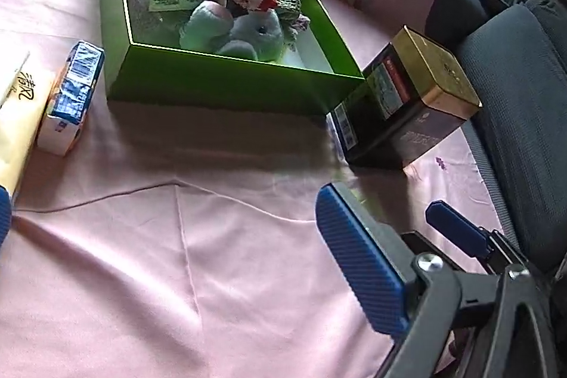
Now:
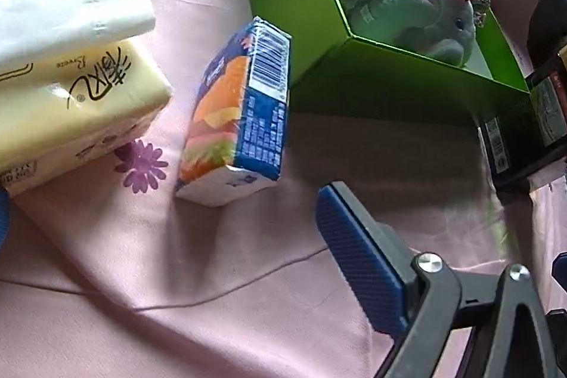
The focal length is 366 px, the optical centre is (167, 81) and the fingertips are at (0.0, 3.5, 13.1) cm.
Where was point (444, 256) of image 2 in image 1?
[272, 209]
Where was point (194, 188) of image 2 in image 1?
[42, 138]
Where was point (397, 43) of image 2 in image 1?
[200, 48]
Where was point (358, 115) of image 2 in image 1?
[181, 105]
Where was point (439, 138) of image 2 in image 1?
[271, 122]
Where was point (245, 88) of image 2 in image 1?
[64, 78]
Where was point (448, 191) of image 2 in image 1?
[279, 160]
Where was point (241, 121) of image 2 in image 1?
[58, 94]
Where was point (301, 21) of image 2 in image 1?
[117, 41]
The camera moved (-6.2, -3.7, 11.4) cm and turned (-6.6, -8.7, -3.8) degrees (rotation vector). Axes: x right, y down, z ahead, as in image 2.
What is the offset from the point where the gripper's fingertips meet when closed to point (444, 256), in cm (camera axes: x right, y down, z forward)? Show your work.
Match in image 1: (272, 209)
Lens distortion: too large to triangulate
Depth by eye ≈ 17.9 cm
Right of the camera ≈ 19.3 cm
Down from the camera ≈ 12.2 cm
From the fingertips = (right, down, depth) − fingertips = (19.3, 12.2, 17.9) − (0.0, 3.5, 13.1) = (19.3, 8.7, 4.8) cm
Between the fingers? no
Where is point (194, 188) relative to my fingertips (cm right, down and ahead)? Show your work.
Match in image 1: (42, 138)
Lens distortion: small
Corrected for the turn = (42, 138) rotated by (6.6, 8.7, 3.8) degrees = (100, 88)
Parallax in y = 88 − 188 = -100 px
Pixels from centre = 88 − 81 = 7 px
Depth = (focal length × move down − pixels from centre × move ahead) ÷ parallax = (366 × (-3.7) − 7 × 11.4) ÷ (-100) = (-1354.2 − 79.8) ÷ (-100) = -1434 ÷ (-100) = 14.3 cm
Right of the camera = (x − centre x) × depth ÷ focal length = (194 − 167) × 14.3 ÷ 366 = 1.1 cm
Down from the camera = (y − centre y) × depth ÷ focal length = (188 − 81) × 14.3 ÷ 366 = 4.2 cm
From the fingertips = (right, down, depth) − fingertips = (1.1, 4.2, 14.3) − (0.0, 3.5, 13.1) = (1.1, 0.7, 1.2) cm
Between the fingers? maybe
